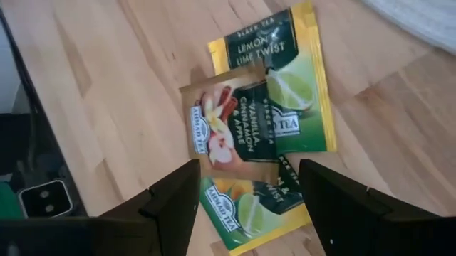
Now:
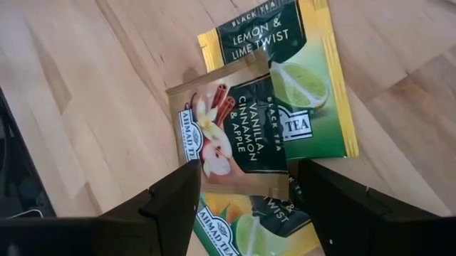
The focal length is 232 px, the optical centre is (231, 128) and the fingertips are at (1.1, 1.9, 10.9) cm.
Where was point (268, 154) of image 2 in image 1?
[262, 146]
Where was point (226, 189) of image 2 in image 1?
[228, 174]
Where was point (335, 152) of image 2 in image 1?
[318, 147]
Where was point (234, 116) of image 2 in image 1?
[236, 113]
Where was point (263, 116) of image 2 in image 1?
[260, 114]
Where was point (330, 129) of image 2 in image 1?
[314, 128]
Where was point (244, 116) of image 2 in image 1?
[244, 114]
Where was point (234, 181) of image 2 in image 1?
[235, 168]
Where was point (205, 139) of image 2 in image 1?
[211, 131]
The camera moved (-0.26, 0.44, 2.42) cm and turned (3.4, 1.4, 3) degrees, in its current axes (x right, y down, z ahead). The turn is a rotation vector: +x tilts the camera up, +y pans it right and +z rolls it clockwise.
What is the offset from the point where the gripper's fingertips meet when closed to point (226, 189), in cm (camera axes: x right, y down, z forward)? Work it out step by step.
In image 1: (228, 174)
Lens distortion: small
Corrected for the turn = (228, 174) rotated by (-3.4, -1.4, -3) degrees = (225, 189)
Disparity in x = 225 - 226 = -1 px, too small to triangulate
Depth by eye ≈ 12.7 cm
Right of the camera = (x - centre x) × depth / focal length = (226 - 231) × 12.7 / 232 = -0.3 cm
Down from the camera = (y - centre y) × depth / focal length = (189 - 128) × 12.7 / 232 = 3.3 cm
From the fingertips = (right, down, depth) - fingertips = (-0.3, 3.3, 12.7) - (1.1, 1.9, 10.9) = (-1.4, 1.4, 1.8) cm
Between the fingers? no
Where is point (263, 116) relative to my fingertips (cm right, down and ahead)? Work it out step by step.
In image 1: (260, 114)
Lens distortion: small
Corrected for the turn = (260, 114) rotated by (-3.4, -1.4, -3) degrees = (254, 126)
Disparity in y = 126 - 116 = 10 px
Pixels from centre = 126 - 128 = -2 px
Depth = (focal length × move down - pixels from centre × move ahead) / disparity = (232 × 0.44 - (-2) × 2.42) / 10 = (102.08 - (-4.84)) / 10 = 106.92 / 10 = 10.7 cm
Right of the camera = (x - centre x) × depth / focal length = (263 - 231) × 10.7 / 232 = 1.5 cm
Down from the camera = (y - centre y) × depth / focal length = (116 - 128) × 10.7 / 232 = -0.6 cm
From the fingertips = (right, down, depth) - fingertips = (1.5, -0.6, 10.7) - (1.1, 1.9, 10.9) = (0.4, -2.5, -0.2) cm
Between the fingers? no
